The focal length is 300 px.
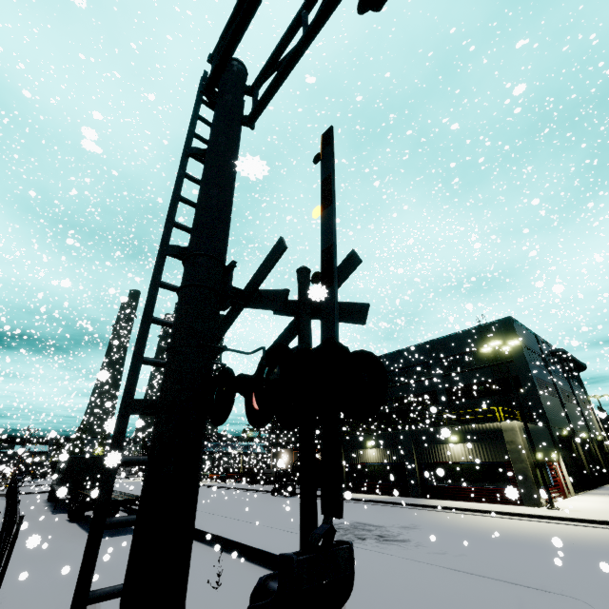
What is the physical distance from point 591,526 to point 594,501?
27.4 ft

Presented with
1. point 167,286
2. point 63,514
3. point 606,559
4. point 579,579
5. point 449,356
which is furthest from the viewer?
point 449,356

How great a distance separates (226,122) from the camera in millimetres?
4590

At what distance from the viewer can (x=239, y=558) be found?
37.7 ft

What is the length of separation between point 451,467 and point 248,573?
1864cm

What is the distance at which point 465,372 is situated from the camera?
104 ft

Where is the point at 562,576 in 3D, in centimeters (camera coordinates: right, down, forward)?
(721, 758, 850)

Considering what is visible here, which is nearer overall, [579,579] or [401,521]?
[579,579]

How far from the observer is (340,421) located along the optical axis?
3.12 meters

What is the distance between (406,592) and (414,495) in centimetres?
2008

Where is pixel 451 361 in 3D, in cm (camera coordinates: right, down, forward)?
(1599, 616, 3312)

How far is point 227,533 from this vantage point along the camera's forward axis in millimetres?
13273

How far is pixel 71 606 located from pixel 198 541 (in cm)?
1479

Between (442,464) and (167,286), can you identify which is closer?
(167,286)

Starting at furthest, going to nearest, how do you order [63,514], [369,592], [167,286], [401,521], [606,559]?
[63,514]
[401,521]
[606,559]
[369,592]
[167,286]

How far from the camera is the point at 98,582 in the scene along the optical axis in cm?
904

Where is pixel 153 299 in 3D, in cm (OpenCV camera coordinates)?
(-173, -6, 349)

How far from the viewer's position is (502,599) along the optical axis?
6.53m

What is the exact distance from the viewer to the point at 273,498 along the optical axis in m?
28.2

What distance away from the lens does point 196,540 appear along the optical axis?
47.1ft

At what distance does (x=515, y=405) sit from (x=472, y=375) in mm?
4437

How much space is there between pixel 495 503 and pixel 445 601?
18.1 meters

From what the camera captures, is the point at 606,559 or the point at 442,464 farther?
the point at 442,464
